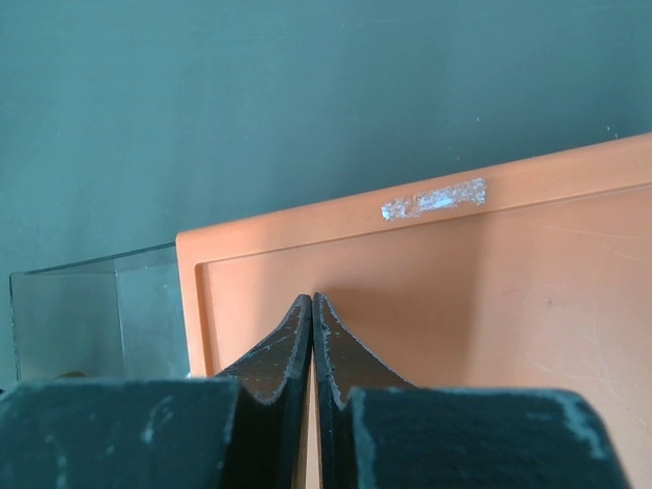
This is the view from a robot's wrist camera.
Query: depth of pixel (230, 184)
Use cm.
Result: It's about 33.1 centimetres away.
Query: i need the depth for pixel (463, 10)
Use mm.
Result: I'd estimate 278 millimetres.
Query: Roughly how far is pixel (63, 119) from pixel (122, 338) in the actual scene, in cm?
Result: I'd say 22.3 centimetres.
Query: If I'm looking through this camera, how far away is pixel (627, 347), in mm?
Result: Maybe 119 millimetres.
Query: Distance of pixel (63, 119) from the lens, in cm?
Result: About 39.4 centimetres.
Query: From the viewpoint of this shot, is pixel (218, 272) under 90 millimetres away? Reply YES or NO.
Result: NO
